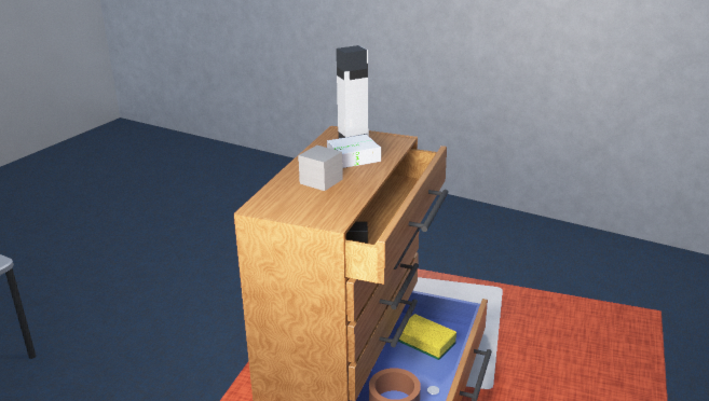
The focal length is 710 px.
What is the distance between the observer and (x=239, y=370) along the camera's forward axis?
2858 mm

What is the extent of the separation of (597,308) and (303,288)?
82.1cm

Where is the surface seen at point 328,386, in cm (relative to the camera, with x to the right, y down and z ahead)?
(-4.6, 33.0, 126.0)

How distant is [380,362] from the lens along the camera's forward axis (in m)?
1.488

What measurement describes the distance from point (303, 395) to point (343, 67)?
2.007 ft

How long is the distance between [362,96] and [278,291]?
16.55 inches

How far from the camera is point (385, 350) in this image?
1522 millimetres

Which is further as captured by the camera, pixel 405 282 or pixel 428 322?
pixel 428 322

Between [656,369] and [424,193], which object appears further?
[656,369]

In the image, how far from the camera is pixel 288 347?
1252 mm

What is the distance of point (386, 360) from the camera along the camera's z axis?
58.82 inches

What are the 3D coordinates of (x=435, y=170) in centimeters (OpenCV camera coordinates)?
(15.6, -5.7, 135.9)

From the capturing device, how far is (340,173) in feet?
4.145

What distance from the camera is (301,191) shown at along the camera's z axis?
123.5 cm

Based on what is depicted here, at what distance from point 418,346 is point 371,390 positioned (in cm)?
20.4

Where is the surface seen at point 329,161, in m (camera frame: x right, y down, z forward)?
(-0.043, -0.068, 1.224)

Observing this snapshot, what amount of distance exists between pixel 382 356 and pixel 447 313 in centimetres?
19.1

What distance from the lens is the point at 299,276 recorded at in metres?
1.171

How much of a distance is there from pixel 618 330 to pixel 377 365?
0.562 metres

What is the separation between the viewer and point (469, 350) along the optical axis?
1.401 m
